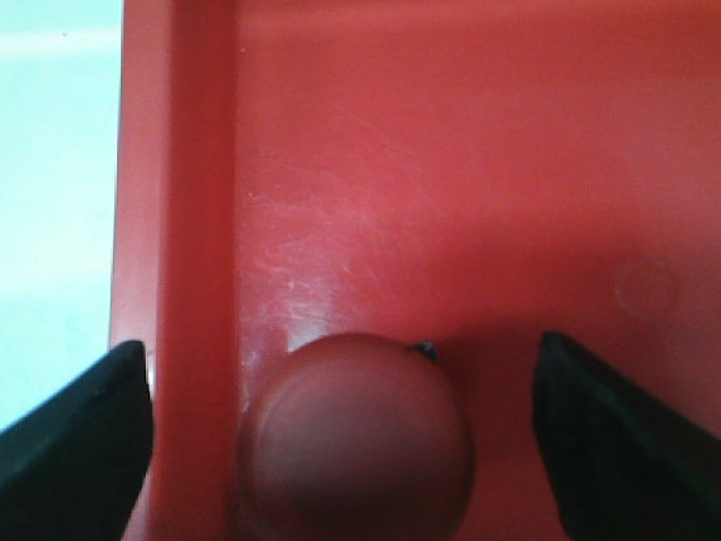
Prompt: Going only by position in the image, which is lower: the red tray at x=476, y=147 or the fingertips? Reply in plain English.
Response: In the image, the fingertips appear lower than the red tray at x=476, y=147.

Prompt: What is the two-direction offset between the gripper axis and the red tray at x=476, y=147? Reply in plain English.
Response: Go 1.4 inches to the right and 0.9 inches up.

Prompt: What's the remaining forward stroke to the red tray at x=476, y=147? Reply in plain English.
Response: It's 3.4 inches.

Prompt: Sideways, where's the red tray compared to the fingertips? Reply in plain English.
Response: It's 1.4 inches to the right.

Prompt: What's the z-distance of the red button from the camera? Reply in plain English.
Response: Depth: 4.0 inches.

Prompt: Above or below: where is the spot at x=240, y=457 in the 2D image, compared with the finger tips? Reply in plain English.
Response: The spot at x=240, y=457 appears below the finger tips in the 2D image.

